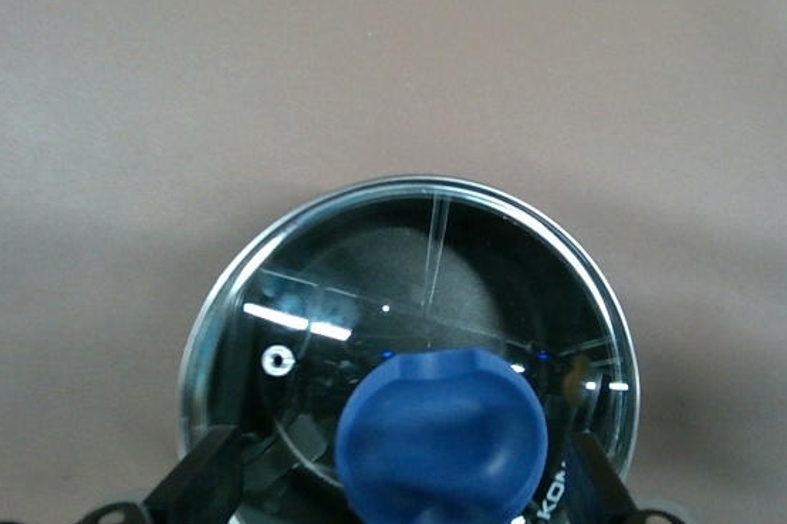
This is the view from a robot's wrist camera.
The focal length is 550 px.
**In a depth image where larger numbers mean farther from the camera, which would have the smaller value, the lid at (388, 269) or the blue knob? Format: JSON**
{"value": "the blue knob"}

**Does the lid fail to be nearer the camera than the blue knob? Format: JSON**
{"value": "yes"}

